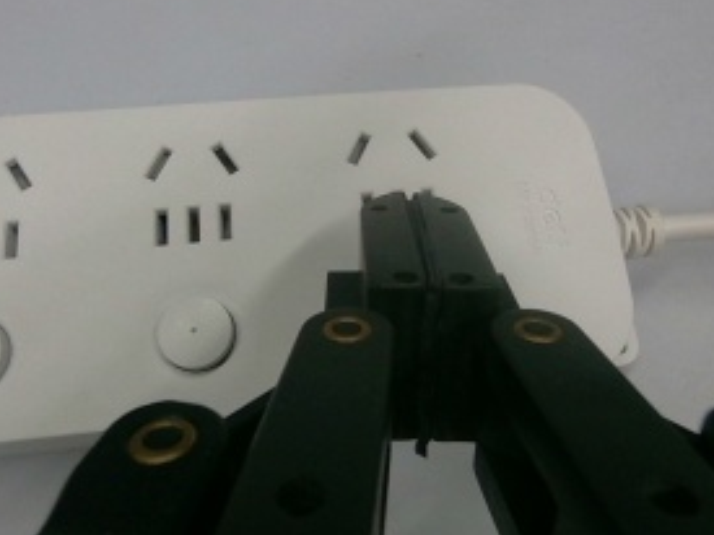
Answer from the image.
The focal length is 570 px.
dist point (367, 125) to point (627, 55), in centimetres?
Around 9.9 centimetres, point to point.

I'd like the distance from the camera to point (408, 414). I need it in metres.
Roughly 0.085 metres from the viewpoint.

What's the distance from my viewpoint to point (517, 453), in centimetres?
7.2 centimetres from the camera.

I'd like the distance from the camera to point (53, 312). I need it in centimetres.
Approximately 11.0 centimetres.

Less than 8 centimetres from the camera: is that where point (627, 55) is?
No

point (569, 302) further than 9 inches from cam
No

